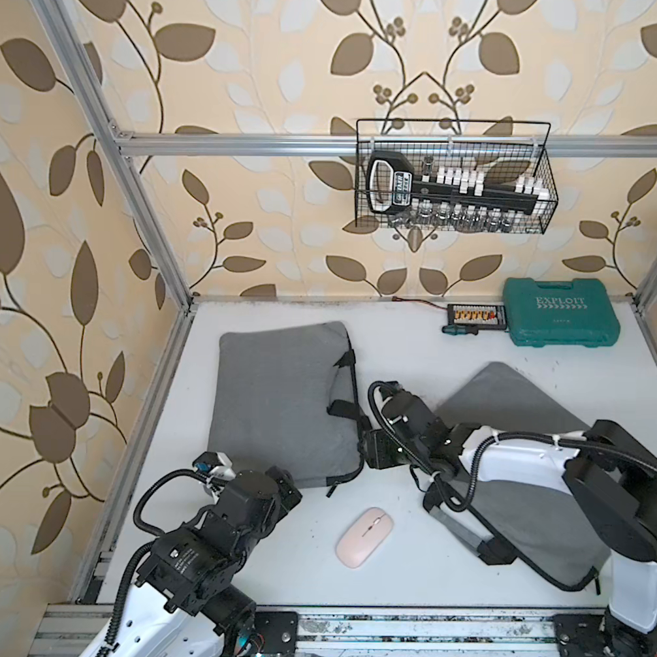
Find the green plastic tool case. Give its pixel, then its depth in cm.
(580, 313), 114.3 cm
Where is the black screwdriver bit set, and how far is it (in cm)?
(462, 319), 117.3 cm
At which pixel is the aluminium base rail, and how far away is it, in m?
(333, 643), 0.761 m
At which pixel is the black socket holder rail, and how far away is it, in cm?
(392, 187), 86.8 cm
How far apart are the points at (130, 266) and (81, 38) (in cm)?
41.6
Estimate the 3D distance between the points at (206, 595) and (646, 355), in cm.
104.1
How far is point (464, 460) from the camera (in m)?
0.66
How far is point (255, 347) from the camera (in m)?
1.11
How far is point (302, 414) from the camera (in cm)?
97.4
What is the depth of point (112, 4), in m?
0.78
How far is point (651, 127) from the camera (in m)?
0.93
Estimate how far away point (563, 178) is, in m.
1.01
